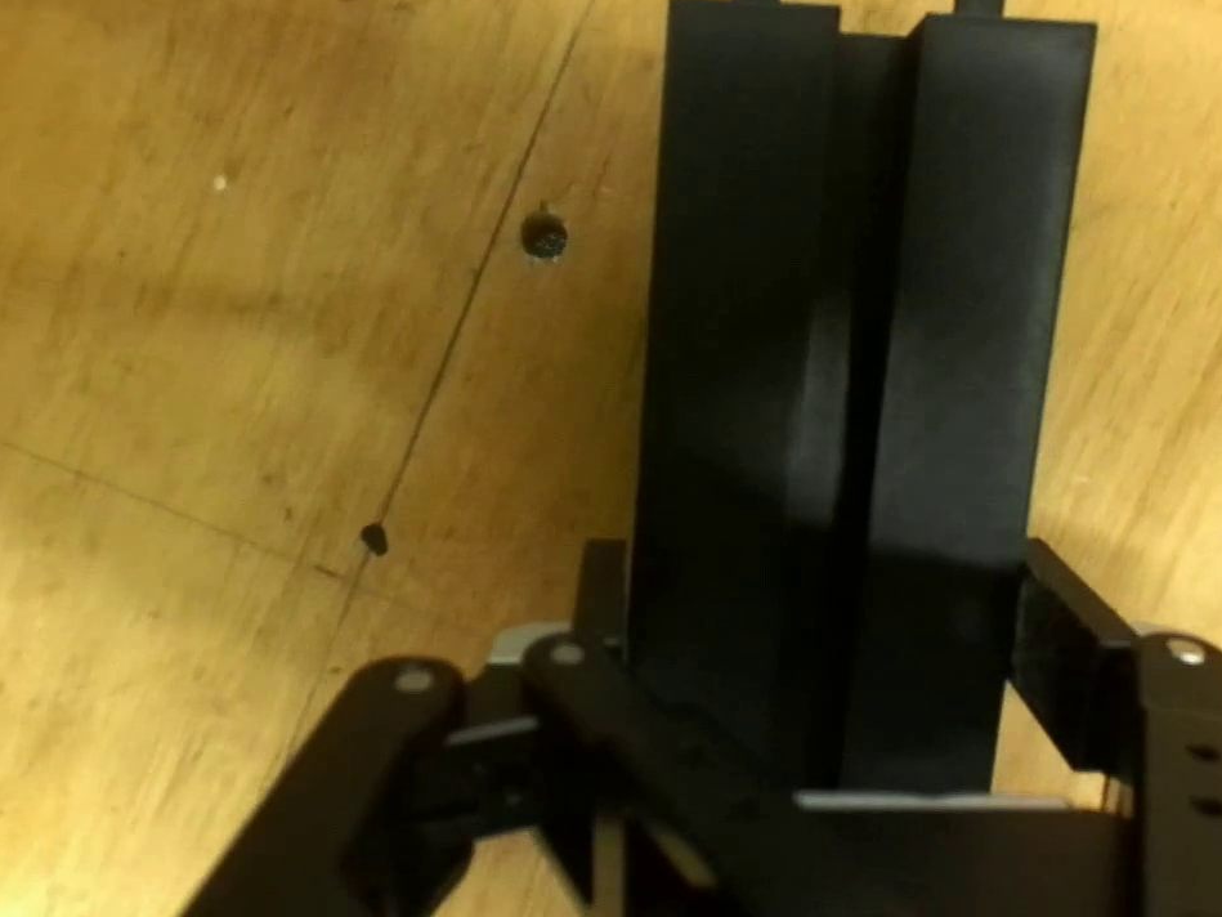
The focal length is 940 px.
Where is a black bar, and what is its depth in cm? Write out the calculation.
Position in the image: (999, 90)
Edges: (885, 397), (1040, 411)
Size in the image = √((1040 - 885)² + (411 - 397)²) = 156 px
Actual size ≈ 2.5 cm
Depth = focal length · actual size / size in the image = 940 · 2.5 / 156 = 15.1 cm
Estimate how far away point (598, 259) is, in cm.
18.9
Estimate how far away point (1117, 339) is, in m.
0.190
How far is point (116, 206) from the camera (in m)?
0.188
